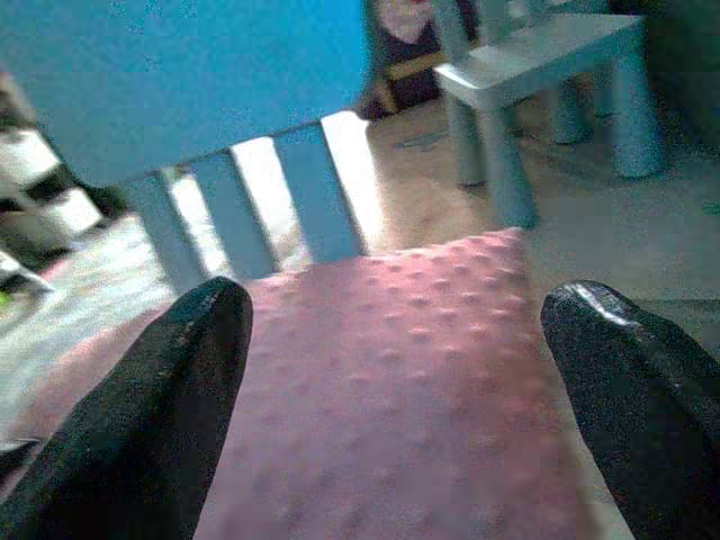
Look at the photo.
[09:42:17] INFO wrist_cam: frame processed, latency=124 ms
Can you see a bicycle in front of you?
No
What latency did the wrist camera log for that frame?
The wrist camera logged a latency of 124 ms.
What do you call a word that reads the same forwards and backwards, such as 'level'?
A word that reads the same in both directions is called a palindrome.
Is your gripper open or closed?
Open
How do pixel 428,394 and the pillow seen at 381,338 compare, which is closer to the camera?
pixel 428,394
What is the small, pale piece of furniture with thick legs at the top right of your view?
A small chair
